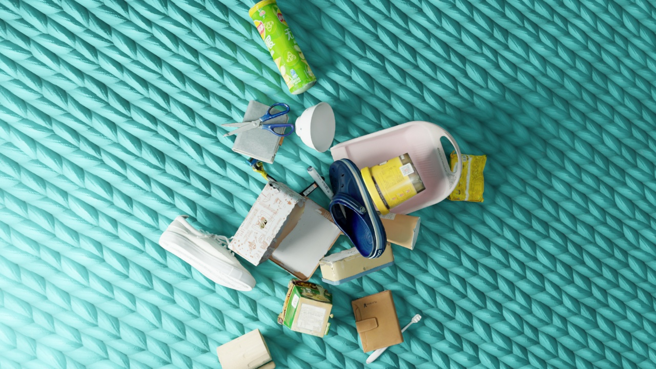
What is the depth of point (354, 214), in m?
1.024
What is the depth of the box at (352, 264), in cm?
111.3
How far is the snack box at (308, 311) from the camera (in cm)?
110.2
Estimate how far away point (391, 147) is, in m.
1.053
